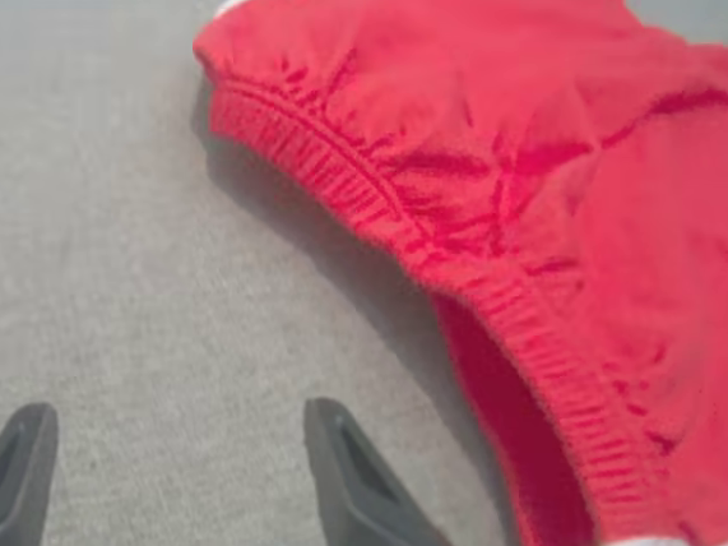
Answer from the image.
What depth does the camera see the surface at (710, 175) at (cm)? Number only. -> 25.6
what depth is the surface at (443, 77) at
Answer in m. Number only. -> 0.207
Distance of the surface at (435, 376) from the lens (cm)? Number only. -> 18.4
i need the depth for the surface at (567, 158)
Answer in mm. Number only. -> 218
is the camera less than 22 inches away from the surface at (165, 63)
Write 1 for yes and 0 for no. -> 1
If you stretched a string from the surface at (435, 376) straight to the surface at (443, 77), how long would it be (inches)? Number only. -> 3.5
